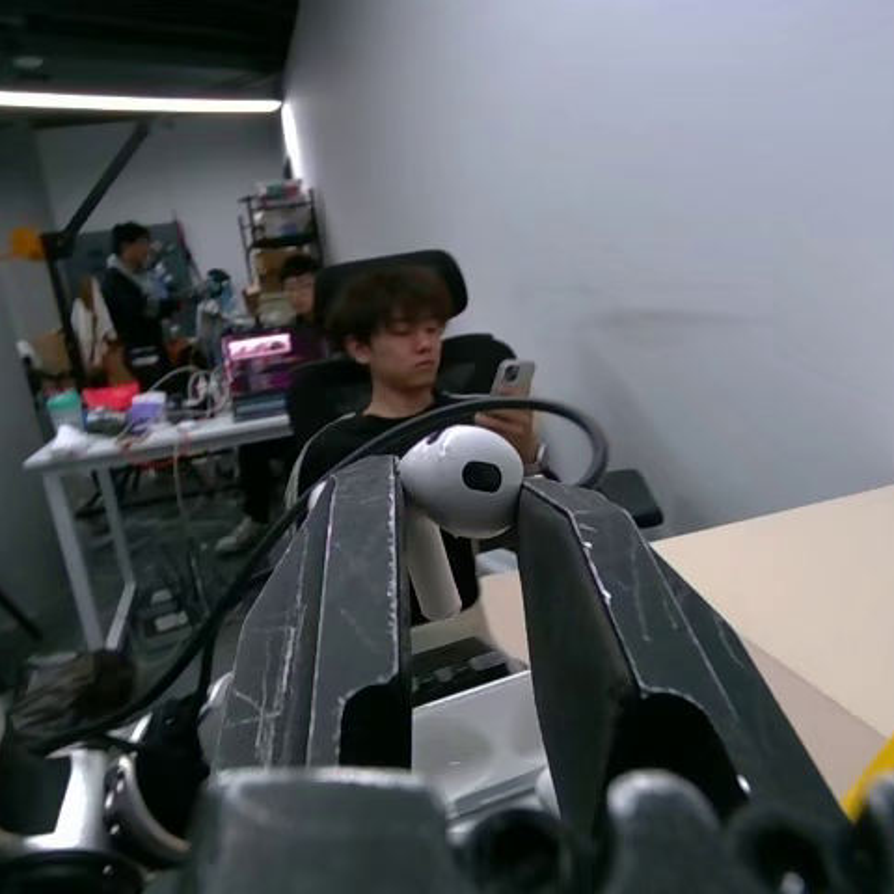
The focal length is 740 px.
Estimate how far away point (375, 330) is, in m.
0.98
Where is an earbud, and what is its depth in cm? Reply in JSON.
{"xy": [462, 474], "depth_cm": 9.8}
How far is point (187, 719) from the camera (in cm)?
30.4
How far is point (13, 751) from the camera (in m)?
0.31
